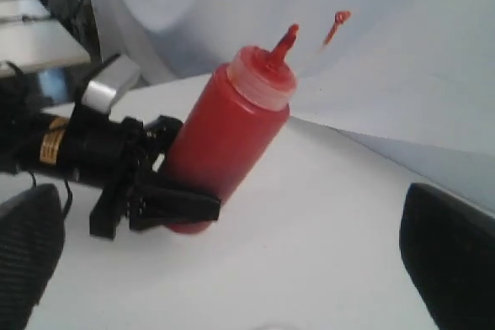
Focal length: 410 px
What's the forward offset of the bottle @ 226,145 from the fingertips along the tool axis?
183 millimeters

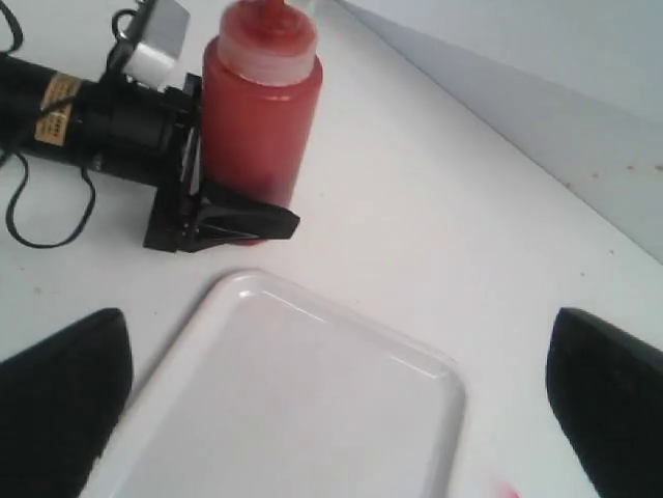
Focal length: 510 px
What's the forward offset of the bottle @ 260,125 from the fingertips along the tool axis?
191 millimeters

